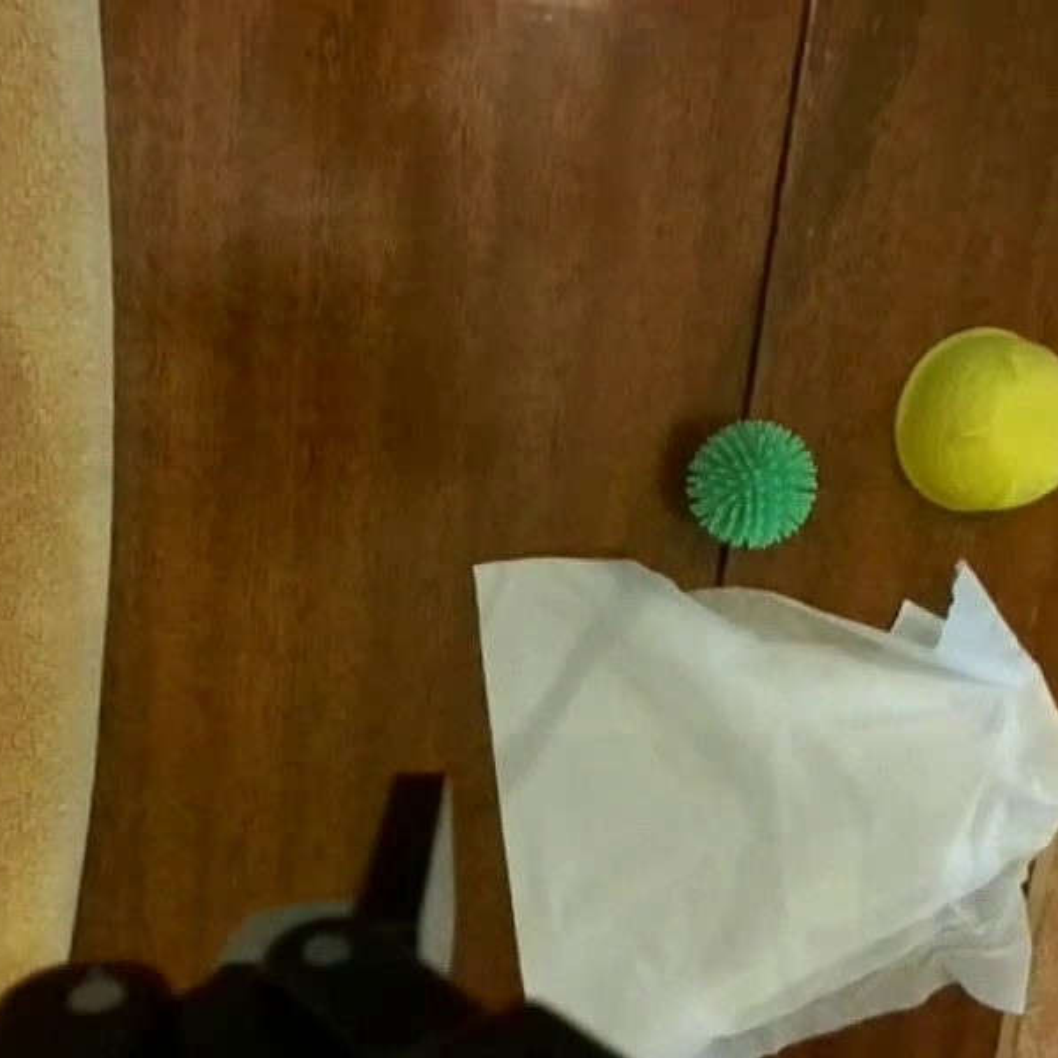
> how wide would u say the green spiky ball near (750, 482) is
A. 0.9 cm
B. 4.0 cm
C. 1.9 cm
B.
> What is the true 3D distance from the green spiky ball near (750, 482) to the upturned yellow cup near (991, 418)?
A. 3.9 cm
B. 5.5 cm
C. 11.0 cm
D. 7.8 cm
D.
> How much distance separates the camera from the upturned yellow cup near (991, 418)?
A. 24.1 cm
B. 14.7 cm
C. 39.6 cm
C.
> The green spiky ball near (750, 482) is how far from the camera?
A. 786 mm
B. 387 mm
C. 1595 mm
B.
